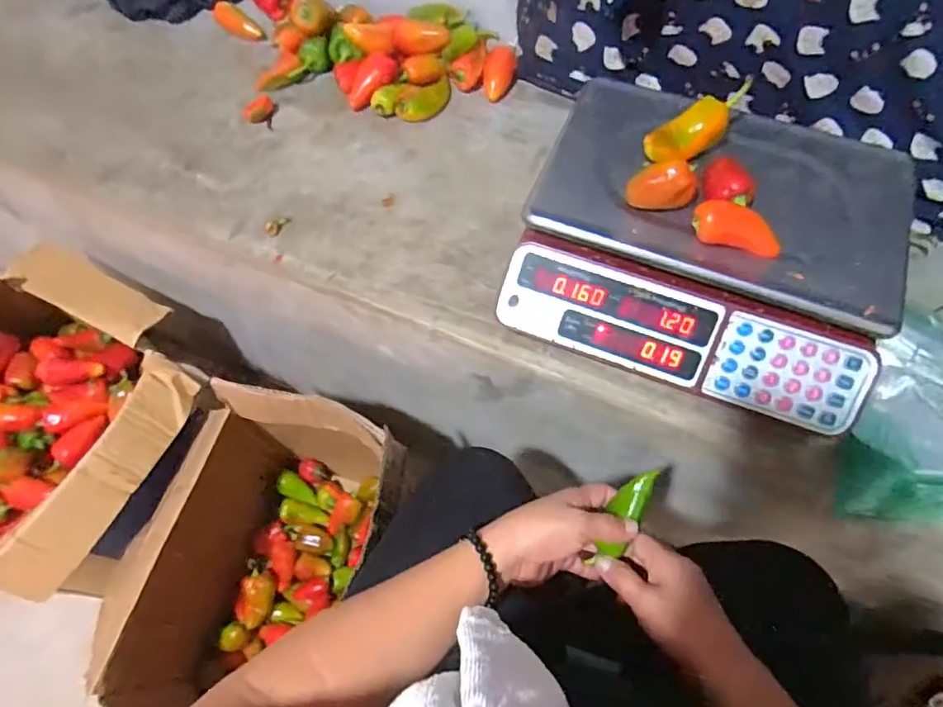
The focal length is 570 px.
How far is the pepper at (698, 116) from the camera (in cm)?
56.3
